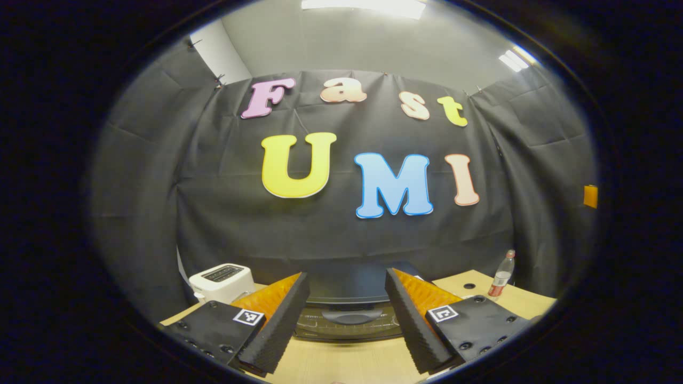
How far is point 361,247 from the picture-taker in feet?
2.257

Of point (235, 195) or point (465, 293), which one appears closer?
point (465, 293)

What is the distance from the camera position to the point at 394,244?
691 mm

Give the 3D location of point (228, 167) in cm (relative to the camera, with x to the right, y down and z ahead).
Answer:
(-55.3, -15.5, 69.6)

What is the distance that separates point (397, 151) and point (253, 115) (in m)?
0.824

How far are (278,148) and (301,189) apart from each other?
25.9 cm

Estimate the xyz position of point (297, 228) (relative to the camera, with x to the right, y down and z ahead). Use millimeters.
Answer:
(-186, 157, 688)

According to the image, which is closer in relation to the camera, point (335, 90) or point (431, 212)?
point (431, 212)

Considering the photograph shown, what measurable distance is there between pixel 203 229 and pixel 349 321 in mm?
807

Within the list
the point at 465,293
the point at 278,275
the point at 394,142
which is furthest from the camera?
the point at 394,142

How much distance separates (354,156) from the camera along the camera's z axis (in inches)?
29.94

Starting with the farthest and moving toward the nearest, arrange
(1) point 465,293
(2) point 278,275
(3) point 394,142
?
(3) point 394,142 → (2) point 278,275 → (1) point 465,293

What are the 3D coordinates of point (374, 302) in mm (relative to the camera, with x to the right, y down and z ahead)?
(65, 240, 274)

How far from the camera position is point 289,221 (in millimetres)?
690

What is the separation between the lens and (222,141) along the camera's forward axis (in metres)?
0.719

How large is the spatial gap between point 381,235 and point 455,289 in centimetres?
44.5

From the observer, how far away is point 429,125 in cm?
83.1

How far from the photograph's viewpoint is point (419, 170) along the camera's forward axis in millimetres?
764

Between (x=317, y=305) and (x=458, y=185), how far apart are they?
0.882m

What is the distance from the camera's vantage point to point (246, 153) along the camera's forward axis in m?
0.720

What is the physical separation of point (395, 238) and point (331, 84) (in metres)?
1.049

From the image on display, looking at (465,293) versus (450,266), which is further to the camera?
(450,266)

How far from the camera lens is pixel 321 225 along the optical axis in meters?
0.697
